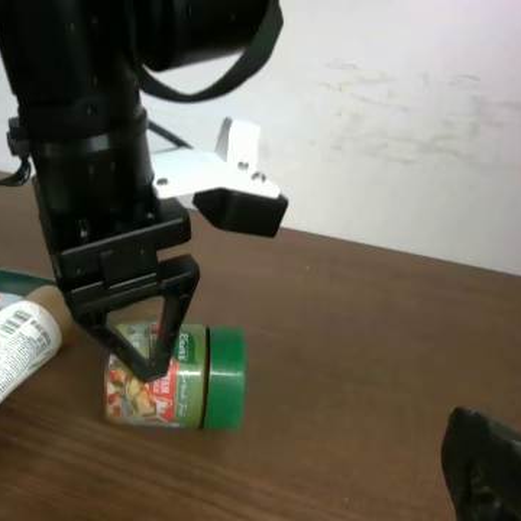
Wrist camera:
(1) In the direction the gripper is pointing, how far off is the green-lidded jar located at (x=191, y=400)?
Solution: About 15.4 centimetres.
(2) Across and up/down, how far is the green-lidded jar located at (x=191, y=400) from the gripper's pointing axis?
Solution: 0.5 centimetres to the left / 12.7 centimetres down.
